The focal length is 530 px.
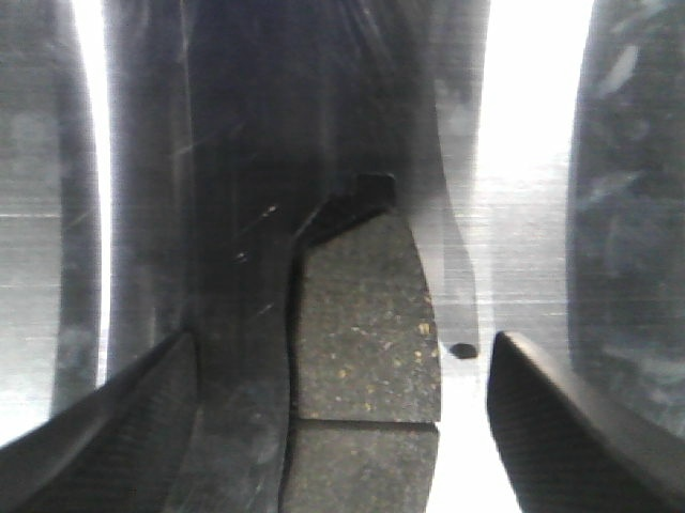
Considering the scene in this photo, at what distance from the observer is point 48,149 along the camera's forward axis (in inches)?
4.91

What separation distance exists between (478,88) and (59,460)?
0.119 meters

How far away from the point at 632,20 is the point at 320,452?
0.137 meters

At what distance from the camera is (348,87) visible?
0.433ft

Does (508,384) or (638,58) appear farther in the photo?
(638,58)

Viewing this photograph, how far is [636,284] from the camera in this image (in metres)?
0.150

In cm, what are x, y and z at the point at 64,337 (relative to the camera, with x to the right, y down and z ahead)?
(-6.7, 2.4, 13.0)

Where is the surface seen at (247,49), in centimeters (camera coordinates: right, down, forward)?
(-2.2, -4.6, 12.8)

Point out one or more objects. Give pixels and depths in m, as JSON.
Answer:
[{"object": "shiny stainless-steel bench", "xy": [535, 160], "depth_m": 0.140}, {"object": "thin cross groove", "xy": [366, 424], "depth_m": 0.130}]

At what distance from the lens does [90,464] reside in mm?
72

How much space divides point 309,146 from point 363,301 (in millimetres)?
41

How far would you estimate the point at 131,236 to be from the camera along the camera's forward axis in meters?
0.129

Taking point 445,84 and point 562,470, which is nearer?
point 562,470

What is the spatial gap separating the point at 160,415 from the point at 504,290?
0.092 m

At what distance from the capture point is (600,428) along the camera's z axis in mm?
79

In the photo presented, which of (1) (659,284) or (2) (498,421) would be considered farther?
(1) (659,284)

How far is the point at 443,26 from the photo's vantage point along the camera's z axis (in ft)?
0.437

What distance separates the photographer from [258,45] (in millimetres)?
128
